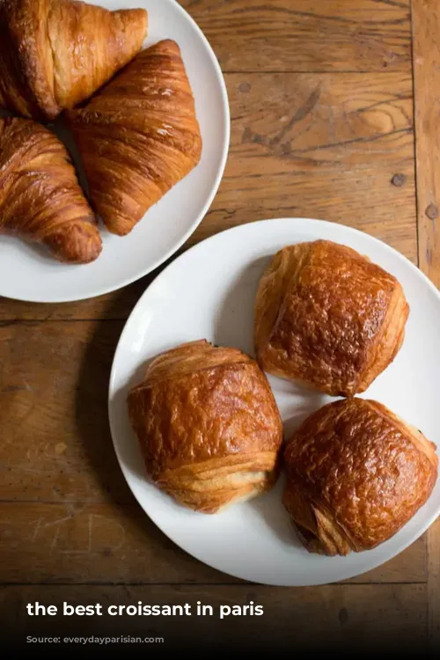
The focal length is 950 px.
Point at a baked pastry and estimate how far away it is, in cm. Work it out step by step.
Position in the image: (137, 136)
Edges: (109, 230), (167, 40)
Apparent size = √((167 - 109)² + (230 - 40)²) = 199 px
Actual size ≈ 13.5 cm
Distance = focal length × actual size / apparent size = 950 × 13.5 / 199 = 64.4 cm
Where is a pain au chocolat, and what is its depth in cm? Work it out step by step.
Position in the image: (207, 425)
Edges: (177, 348), (235, 501)
Apparent size = √((235 - 177)² + (501 - 348)²) = 164 px
Actual size ≈ 11.0 cm
Distance = focal length × actual size / apparent size = 950 × 11.0 / 164 = 63.7 cm
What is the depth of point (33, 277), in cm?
67.2
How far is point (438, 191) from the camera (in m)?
0.728
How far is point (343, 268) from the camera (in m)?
0.645
